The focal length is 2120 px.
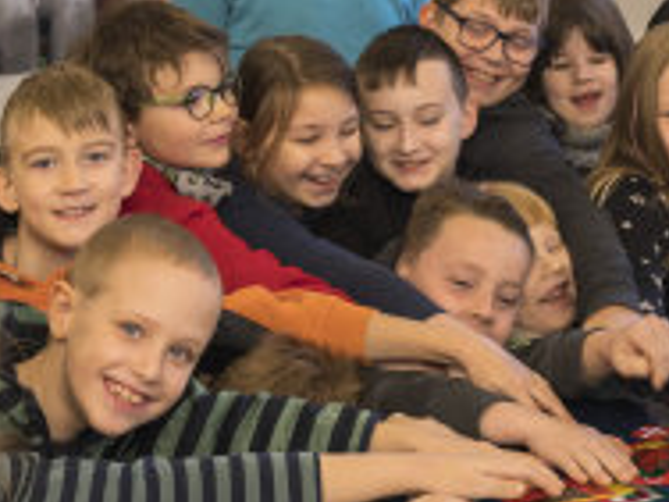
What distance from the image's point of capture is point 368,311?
217 cm

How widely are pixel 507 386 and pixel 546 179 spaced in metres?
0.74

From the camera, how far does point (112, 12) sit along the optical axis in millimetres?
2633

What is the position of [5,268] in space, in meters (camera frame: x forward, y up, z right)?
(2.18, -0.02, -0.33)

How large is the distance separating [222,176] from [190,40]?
19 cm

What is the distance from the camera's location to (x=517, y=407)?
6.12ft

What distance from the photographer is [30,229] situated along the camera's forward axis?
2.30 meters

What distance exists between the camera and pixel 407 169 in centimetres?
269

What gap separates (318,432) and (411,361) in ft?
0.91

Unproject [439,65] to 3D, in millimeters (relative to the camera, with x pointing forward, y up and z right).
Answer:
(2681, 232, 133)

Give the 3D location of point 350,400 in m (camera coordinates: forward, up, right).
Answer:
(2.08, -0.15, 0.02)

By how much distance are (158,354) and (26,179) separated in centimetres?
53

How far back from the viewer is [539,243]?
8.23 feet

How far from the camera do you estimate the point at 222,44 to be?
8.42ft

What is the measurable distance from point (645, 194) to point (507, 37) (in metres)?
0.35

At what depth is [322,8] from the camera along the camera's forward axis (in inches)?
153

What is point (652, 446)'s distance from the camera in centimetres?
183

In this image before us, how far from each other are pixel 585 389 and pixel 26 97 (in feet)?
2.21
